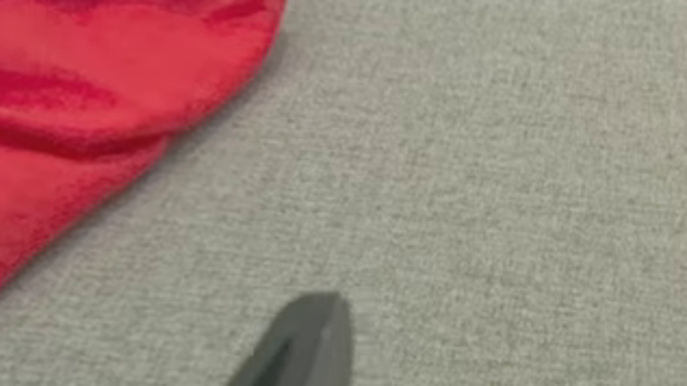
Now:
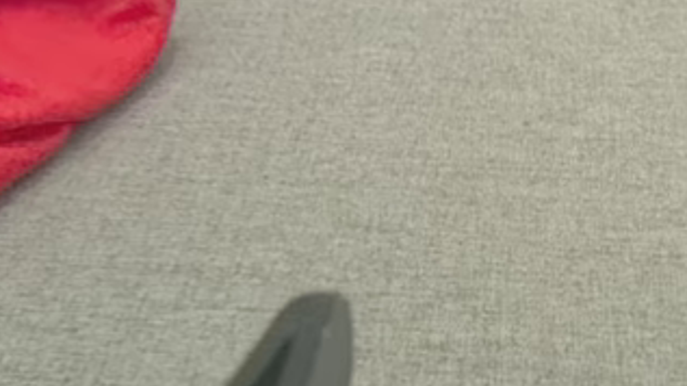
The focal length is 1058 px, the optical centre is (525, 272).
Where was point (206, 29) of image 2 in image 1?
[318, 23]
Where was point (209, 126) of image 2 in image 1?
[317, 142]
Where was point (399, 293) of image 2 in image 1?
[525, 364]
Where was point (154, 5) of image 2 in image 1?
out of view
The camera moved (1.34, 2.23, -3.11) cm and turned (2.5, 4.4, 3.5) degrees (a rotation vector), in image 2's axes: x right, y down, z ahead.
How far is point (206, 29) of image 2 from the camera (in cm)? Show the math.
In image 1: (318, 23)
Lens distortion: small
Without the rotation = (318, 23) rotated by (-2.5, -4.4, -3.5) degrees = (221, 83)
Disparity in y = 83 - 29 = 54 px
Pixels from centre = 83 - 272 = -189 px
Depth = (focal length * move down - pixels from centre * move ahead) / disparity = (1058 * 2.23 - (-189) * (-3.11)) / 54 = (2359.34 - 587.79) / 54 = 1771.55 / 54 = 32.8 cm
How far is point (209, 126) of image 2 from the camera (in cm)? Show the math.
In image 1: (317, 142)
Lens distortion: small
Without the rotation = (317, 142) rotated by (-2.5, -4.4, -3.5) degrees = (226, 202)
Disparity in y = 202 - 126 = 76 px
Pixels from centre = 202 - 272 = -70 px
Depth = (focal length * move down - pixels from centre * move ahead) / disparity = (1058 * 2.23 - (-70) * (-3.11)) / 76 = (2359.34 - 217.7) / 76 = 2141.64 / 76 = 28.2 cm
